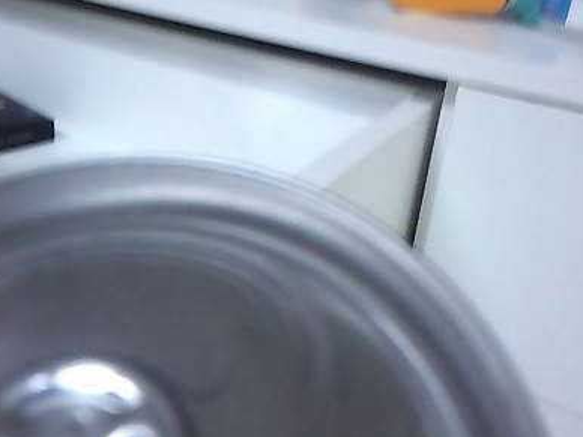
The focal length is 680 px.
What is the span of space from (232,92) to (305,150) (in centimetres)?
7.6

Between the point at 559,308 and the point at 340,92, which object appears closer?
the point at 559,308

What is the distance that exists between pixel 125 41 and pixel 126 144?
9.3cm

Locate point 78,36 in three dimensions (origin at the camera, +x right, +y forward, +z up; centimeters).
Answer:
(-18.8, 58.7, 16.0)

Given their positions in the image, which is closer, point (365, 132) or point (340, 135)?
point (365, 132)

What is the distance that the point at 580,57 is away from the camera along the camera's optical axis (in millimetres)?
422

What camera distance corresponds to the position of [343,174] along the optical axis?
334 mm

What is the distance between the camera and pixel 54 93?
626 millimetres

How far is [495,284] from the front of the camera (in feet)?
1.47

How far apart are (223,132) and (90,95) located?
0.14 meters

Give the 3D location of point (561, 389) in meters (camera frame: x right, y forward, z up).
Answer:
(0.171, 0.454, -0.108)

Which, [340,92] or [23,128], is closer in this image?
[340,92]

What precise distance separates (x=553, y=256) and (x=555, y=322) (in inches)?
1.75

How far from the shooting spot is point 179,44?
539mm

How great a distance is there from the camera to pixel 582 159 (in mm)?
396

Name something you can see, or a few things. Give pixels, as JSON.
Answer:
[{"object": "can", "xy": [119, 377]}]

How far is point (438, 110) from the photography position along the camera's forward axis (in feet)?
1.43

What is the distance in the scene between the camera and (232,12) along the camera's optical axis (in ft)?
1.52
